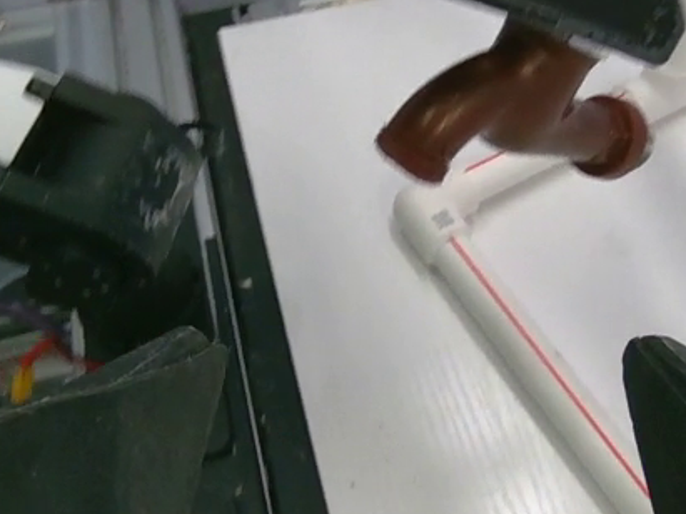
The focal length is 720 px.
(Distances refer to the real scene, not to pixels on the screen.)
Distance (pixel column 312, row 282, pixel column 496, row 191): 0.126 m
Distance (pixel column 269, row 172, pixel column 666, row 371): 0.387 m
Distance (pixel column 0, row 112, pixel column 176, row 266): 0.127 m
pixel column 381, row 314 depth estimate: 0.421 m
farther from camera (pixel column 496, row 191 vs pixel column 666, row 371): pixel column 496, row 191
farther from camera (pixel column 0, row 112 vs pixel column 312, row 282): pixel column 312, row 282
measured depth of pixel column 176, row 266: 0.406 m
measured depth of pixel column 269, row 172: 0.483 m
